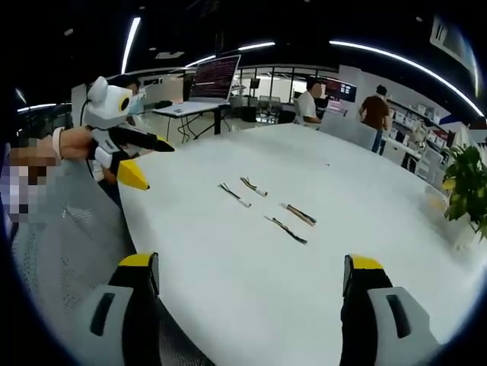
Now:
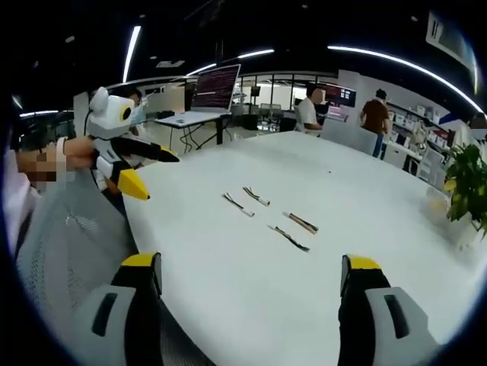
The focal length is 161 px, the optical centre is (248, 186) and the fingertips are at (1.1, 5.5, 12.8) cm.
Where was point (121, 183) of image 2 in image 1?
[120, 174]
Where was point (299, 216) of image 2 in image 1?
[297, 207]
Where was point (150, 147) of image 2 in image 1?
[146, 137]
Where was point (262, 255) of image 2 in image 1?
[258, 247]
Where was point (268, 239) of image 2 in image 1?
[266, 230]
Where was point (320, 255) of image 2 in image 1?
[318, 248]
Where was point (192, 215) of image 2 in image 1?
[188, 205]
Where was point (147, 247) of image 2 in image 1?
[142, 238]
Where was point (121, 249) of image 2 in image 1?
[116, 241]
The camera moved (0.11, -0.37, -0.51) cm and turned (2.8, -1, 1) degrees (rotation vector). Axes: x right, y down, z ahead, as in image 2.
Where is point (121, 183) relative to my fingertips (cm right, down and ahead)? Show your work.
In image 1: (120, 174)
Lens distortion: too large to triangulate
Depth ≈ 18.6 cm
Right of the camera ≈ -18.9 cm
Down from the camera ≈ -0.5 cm
Offset = (right, down, depth) − fingertips = (-18.9, -0.5, 18.6) − (1.1, 5.5, 12.8) = (-20.0, -6.0, 5.8) cm
Would closing now pinch that exact spot? no
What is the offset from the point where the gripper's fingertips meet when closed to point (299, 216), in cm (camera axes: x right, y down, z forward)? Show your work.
In image 1: (297, 207)
Lens distortion: small
With the camera's turn undone = (297, 207) rotated by (-2.8, 1, -1) degrees = (301, 214)
Shift in x = 301 − 299 = 2 px, too small to triangulate
Depth ≈ 33.2 cm
Right of the camera ≈ 11.1 cm
Down from the camera ≈ 6.4 cm
Offset = (right, down, depth) − fingertips = (11.1, 6.4, 33.2) − (1.1, 5.5, 12.8) = (10.0, 0.9, 20.4) cm
Would closing now pinch that exact spot? no
